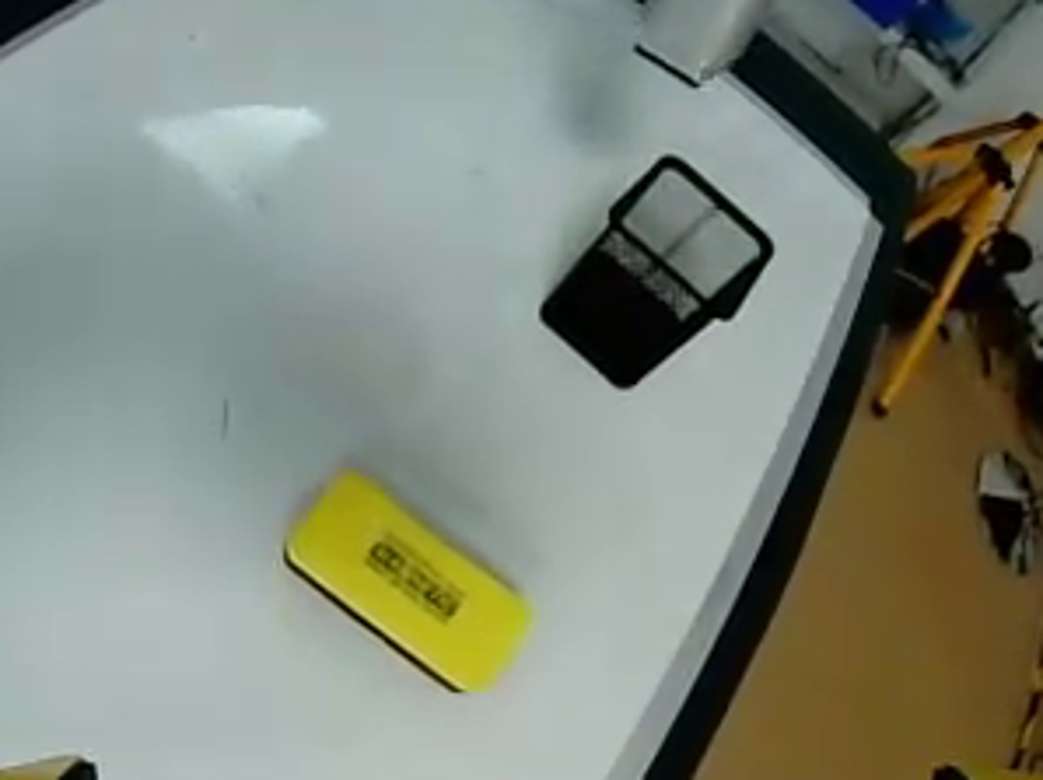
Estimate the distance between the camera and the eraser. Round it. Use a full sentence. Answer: From the look of it, the eraser is 31cm from the camera.
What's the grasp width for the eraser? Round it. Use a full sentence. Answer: Edge to edge, the eraser spans 5cm.
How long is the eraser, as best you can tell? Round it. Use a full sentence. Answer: Judging from the image, the eraser is about 12cm long.
